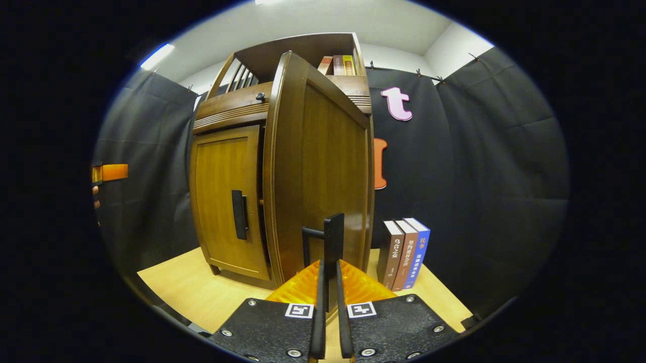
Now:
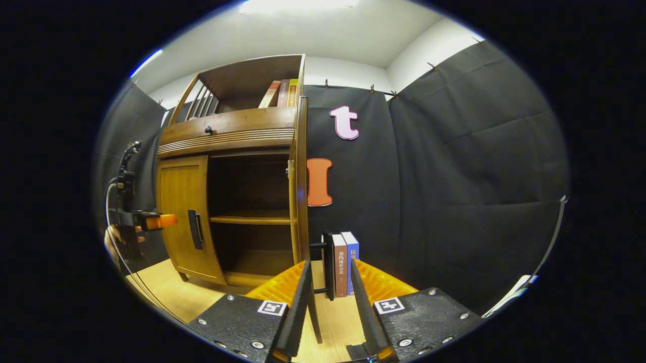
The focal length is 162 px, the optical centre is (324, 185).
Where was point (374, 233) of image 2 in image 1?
[429, 222]
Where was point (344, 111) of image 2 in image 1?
[396, 92]
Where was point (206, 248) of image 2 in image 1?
[251, 237]
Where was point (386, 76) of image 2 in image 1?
[425, 63]
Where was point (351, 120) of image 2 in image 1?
[403, 101]
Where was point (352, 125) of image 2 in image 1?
[404, 106]
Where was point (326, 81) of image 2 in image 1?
[371, 63]
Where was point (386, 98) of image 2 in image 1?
[434, 82]
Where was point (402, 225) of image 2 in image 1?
[454, 215]
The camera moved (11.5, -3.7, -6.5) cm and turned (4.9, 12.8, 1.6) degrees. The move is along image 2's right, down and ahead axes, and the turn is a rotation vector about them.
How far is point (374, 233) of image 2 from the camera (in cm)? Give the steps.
In image 1: (429, 222)
Lens distortion: too large to triangulate
Depth by eye ≈ 99.3 cm
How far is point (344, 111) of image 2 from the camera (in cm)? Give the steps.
In image 1: (396, 92)
Lens distortion: too large to triangulate
Depth by eye ≈ 104.4 cm
